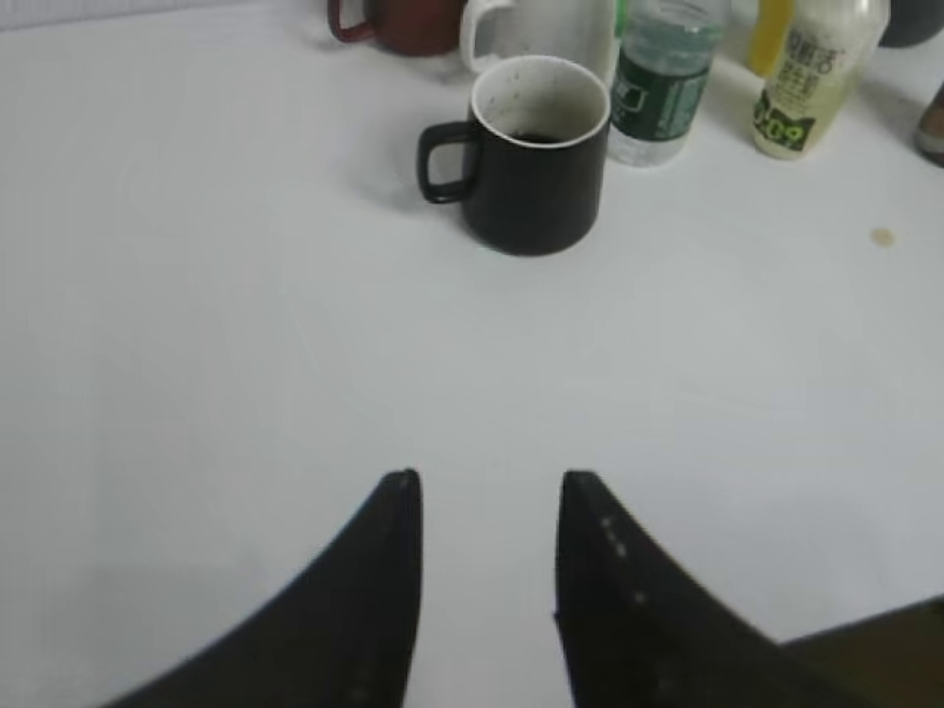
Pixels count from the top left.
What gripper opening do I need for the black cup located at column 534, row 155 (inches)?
4.3 inches

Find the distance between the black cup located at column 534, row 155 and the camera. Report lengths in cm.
39.5 centimeters

